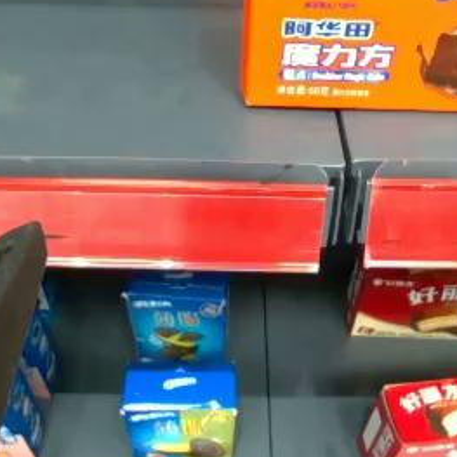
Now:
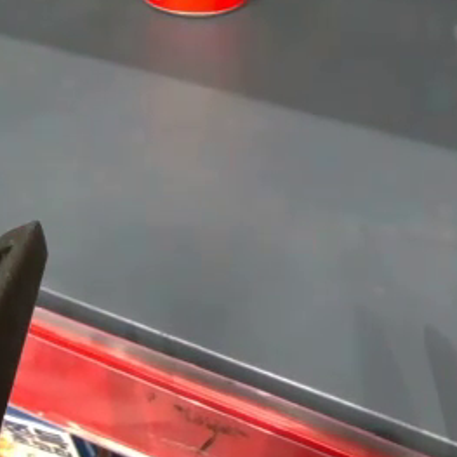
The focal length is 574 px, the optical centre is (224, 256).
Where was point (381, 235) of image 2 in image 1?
out of view
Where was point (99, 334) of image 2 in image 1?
out of view
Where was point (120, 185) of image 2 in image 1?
out of view
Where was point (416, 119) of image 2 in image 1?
out of view
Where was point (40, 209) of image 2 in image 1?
out of view
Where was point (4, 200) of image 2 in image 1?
out of view
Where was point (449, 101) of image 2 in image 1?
out of view
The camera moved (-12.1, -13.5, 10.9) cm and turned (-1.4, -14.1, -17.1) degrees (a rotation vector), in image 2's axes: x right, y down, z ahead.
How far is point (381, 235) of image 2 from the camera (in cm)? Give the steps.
Same point in image 1: out of view, so can't triangulate
Depth: about 21.1 cm
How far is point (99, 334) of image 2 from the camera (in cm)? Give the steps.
Same point in image 1: out of view, so can't triangulate
Depth: about 17.6 cm
